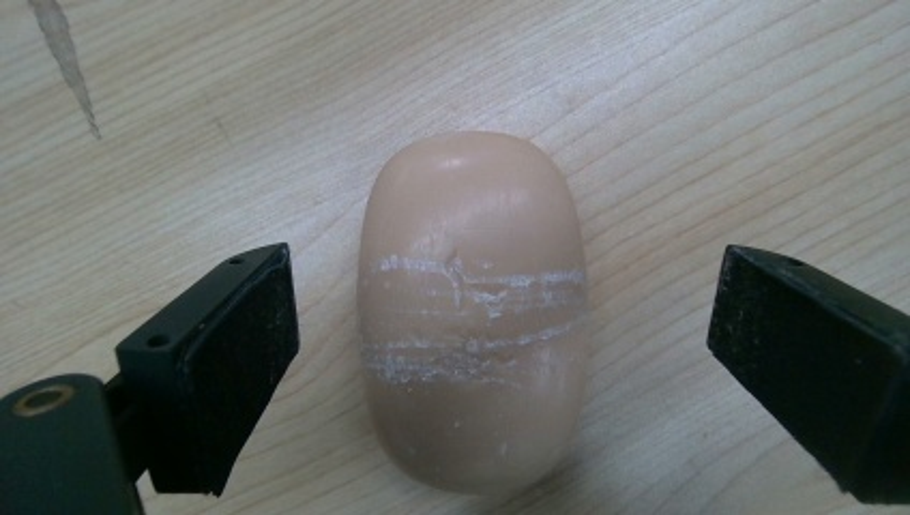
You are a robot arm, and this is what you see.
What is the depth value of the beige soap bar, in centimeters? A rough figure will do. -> It's 11 centimeters away.
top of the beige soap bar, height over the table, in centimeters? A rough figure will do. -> It reaches 3 centimeters.
